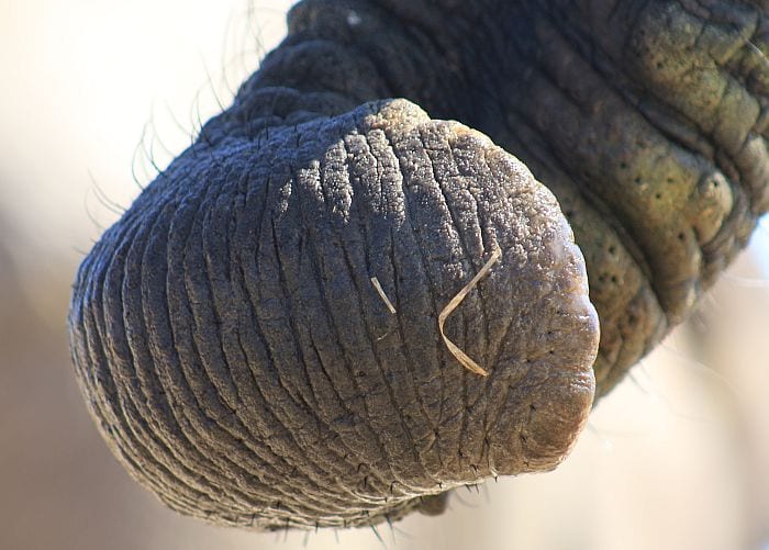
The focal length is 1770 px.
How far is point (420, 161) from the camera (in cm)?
56.0
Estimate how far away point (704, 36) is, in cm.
70.9
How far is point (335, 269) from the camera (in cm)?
54.3
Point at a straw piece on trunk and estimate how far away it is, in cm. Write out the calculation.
Position in the image: (455, 305)
Edge pixels: (457, 360), (494, 248)
Size in the image = √((494 − 457)² + (360 − 248)²) = 118 px
Physical size ≈ 3.6 cm
Distance = focal length × physical size ÷ size in the image = 1770 × 3.6 ÷ 118 = 54.0 cm
